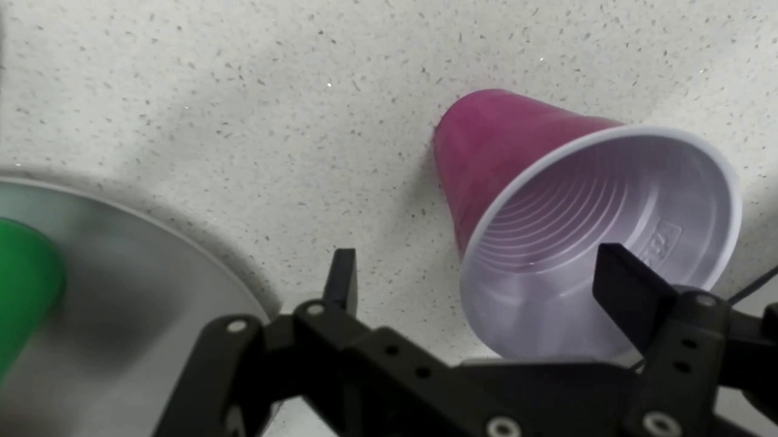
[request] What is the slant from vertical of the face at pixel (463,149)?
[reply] 9°
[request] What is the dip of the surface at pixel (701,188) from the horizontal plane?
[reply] 76°
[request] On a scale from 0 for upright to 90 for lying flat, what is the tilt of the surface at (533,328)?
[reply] 12°
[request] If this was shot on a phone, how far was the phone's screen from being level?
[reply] 30°
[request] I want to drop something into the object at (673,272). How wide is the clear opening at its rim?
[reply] 8.6 centimetres
